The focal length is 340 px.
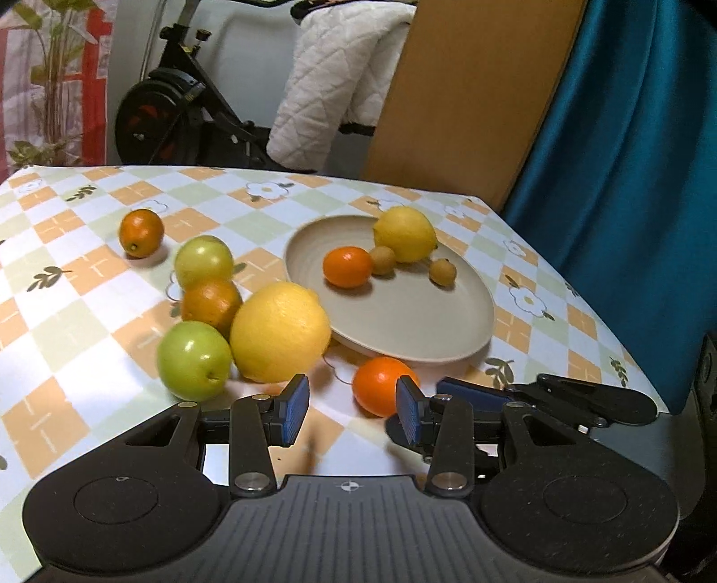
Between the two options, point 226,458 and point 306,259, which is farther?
point 306,259

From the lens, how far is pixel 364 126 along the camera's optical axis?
0.78 metres

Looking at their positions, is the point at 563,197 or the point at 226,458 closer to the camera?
the point at 226,458

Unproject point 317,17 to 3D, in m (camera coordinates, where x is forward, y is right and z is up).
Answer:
(0.639, -0.087, 0.750)

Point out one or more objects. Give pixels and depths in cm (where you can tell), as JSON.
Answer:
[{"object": "beige plate", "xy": [403, 319], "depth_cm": 28.1}, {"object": "teal curtain", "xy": [628, 180]}, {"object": "big yellow fruit", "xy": [280, 332], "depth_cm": 17.9}, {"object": "loose orange", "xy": [379, 388], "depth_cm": 18.9}]

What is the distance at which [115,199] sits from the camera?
0.31 metres

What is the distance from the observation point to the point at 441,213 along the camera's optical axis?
1.634ft

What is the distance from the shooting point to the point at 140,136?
38.64 inches

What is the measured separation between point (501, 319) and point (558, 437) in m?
0.28

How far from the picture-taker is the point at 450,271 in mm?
321

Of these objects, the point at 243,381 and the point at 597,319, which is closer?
the point at 243,381

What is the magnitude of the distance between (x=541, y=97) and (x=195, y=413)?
73.0 centimetres

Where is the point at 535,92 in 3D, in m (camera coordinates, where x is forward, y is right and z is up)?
(0.488, 0.364, 0.414)

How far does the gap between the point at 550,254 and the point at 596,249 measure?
11.8cm

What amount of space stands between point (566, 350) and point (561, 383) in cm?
18.4

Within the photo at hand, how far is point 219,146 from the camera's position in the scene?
1.02 m

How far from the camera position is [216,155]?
1.05 m

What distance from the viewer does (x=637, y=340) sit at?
0.39m
